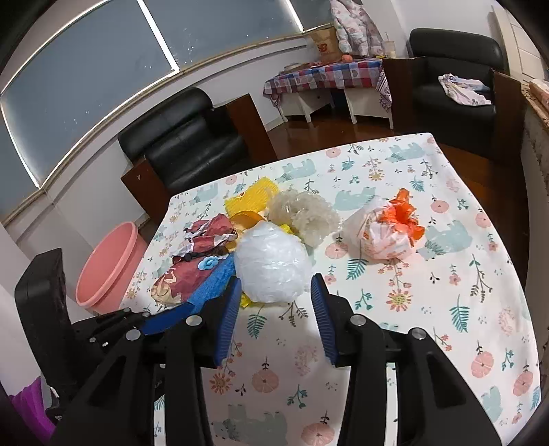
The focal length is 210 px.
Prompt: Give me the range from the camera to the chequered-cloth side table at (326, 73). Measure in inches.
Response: The chequered-cloth side table at (326, 73) is at a depth of 50.9 inches.

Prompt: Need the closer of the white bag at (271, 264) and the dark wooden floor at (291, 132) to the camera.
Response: Looking at the white bag at (271, 264) and the dark wooden floor at (291, 132), the camera sits closer to the white bag.

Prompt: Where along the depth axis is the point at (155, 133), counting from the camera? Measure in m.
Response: Relative to the camera, the point at (155, 133) sits at a depth of 1.307 meters.

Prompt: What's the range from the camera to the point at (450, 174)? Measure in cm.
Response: The z-distance from the camera to the point at (450, 174) is 19.4 centimeters.

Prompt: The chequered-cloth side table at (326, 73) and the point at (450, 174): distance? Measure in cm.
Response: The Euclidean distance from the chequered-cloth side table at (326, 73) to the point at (450, 174) measures 157.3 centimeters.

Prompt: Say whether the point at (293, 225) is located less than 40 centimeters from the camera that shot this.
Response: Yes

